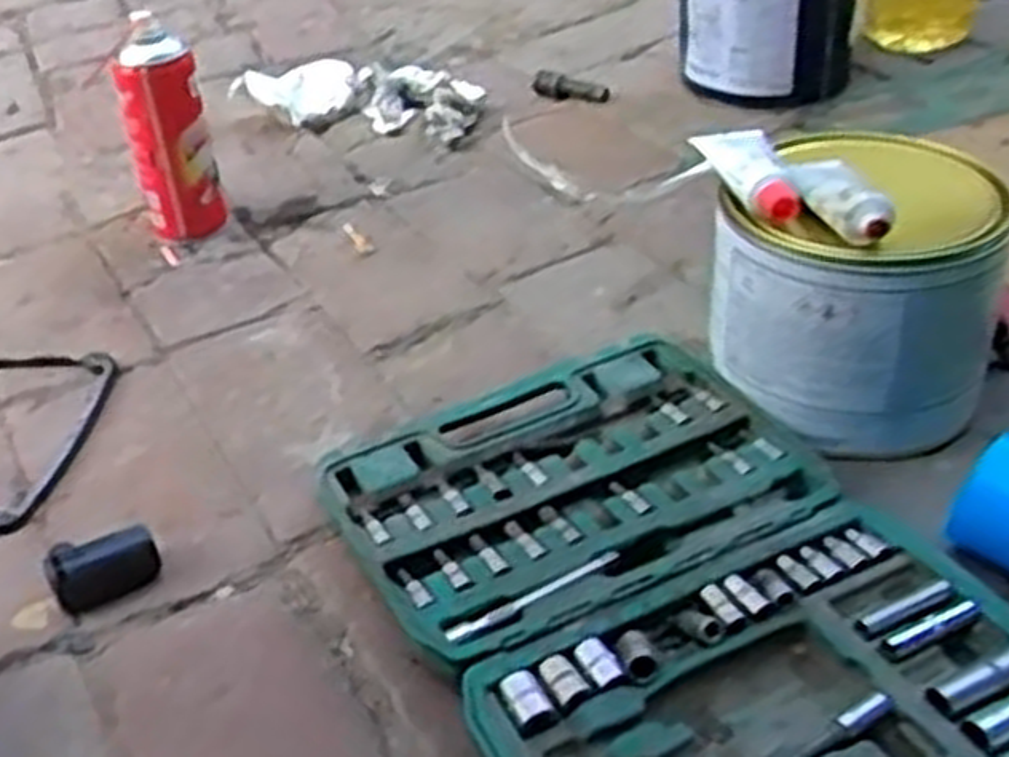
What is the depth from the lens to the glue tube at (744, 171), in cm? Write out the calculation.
Edges: (717, 133), (793, 218)
Physical size across the view ≈ 6.6 cm
Size in the image = sqrt((793 - 717)^2 + (218 - 133)^2) = 114 px
Focal length ≈ 1240 px
Distance = focal length * physical size / size in the image = 1240 * 6.6 / 114 = 71.8 cm
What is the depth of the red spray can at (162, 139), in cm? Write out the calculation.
Edges: (137, 10), (194, 239)
Physical size across the view ≈ 19.1 cm
Size in the image = sqrt((194 - 137)^2 + (239 - 10)^2) = 236 px
Distance = focal length * physical size / size in the image = 1240 * 19.1 / 236 = 100.4 cm
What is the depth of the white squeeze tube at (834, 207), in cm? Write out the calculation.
Edges: (787, 165), (879, 241)
Physical size across the view ≈ 6.5 cm
Size in the image = sqrt((879 - 787)^2 + (241 - 165)^2) = 119 px
Distance = focal length * physical size / size in the image = 1240 * 6.5 / 119 = 67.7 cm
